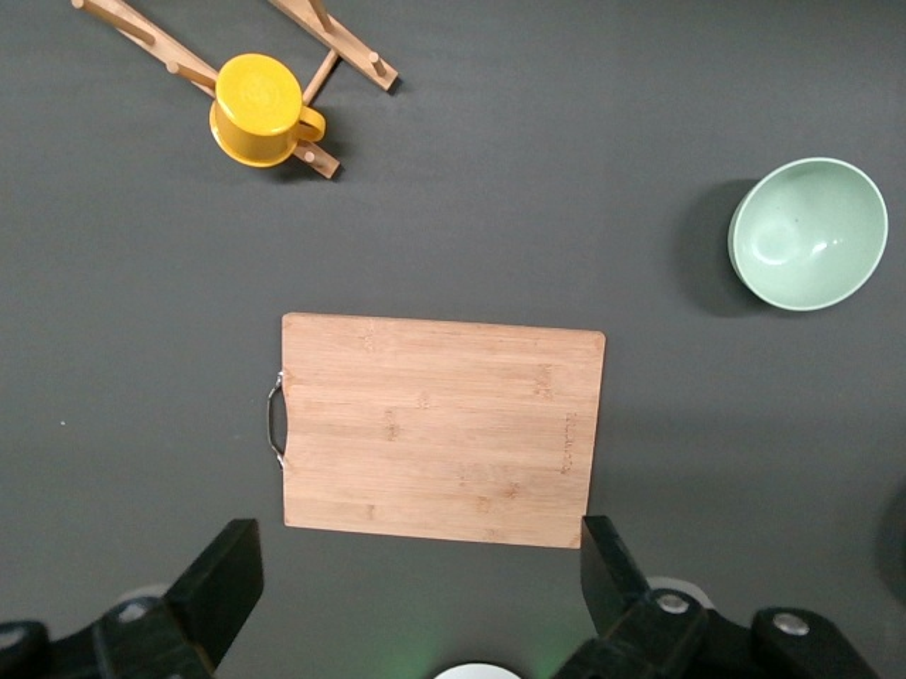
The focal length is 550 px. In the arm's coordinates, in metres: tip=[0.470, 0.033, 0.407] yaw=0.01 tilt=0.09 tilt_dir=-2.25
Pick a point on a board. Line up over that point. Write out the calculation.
Board: pixel (439, 427)
Going straight down, the gripper lands at: (470, 343)
Gap right in the image ≈ -0.034 m
Gap up in the image ≈ -0.090 m
Image right, in the arm's axes = (cos(yaw), sin(yaw)) = (cos(0.01), sin(0.01)) = (1.000, 0.010)
Image up, in the arm's axes = (-sin(yaw), cos(yaw)) = (-0.010, 1.000)
Move = gap right * image right + gap up * image up = -0.034 * (1.000, 0.010) + (-0.090) * (-0.010, 1.000) = (-0.033, -0.090) m
New position = tip + move = (0.470, 0.033) + (-0.033, -0.090) = (0.437, -0.057) m
Length of the move = sqrt((-0.033)^2 + (-0.090)^2) = 0.096 m
Lined up before moving (within 0.02 m)? 0.096 >= 0.02, so no
